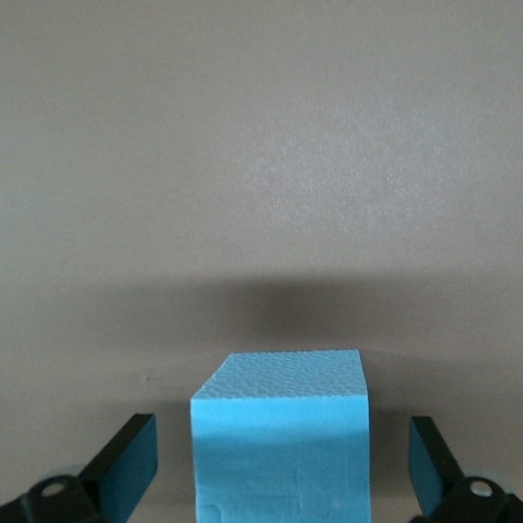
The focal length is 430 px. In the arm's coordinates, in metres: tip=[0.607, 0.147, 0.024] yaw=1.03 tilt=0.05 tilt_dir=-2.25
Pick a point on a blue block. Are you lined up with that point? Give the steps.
Blue block: pixel (281, 418)
Going straight down, the gripper lands at: (284, 424)
Offset right in the picture: about 0.004 m
Offset up in the picture: about 0.019 m
Picture right, in the arm's axes = (cos(yaw), sin(yaw)) = (cos(1.03), sin(1.03)) = (0.515, 0.857)
Picture up, in the arm's axes = (-sin(yaw), cos(yaw)) = (-0.857, 0.515)
Move = offset right * picture right + offset up * picture up = 0.004 * (0.515, 0.857) + 0.019 * (-0.857, 0.515) = (-0.014, 0.013) m
New position = tip + move = (0.607, 0.147) + (-0.014, 0.013) = (0.593, 0.160) m
Distance to move = sqrt((-0.014)^2 + 0.013^2) = 0.019 m
Lined up (within 0.02 m)? 0.019 < 0.02, so yes
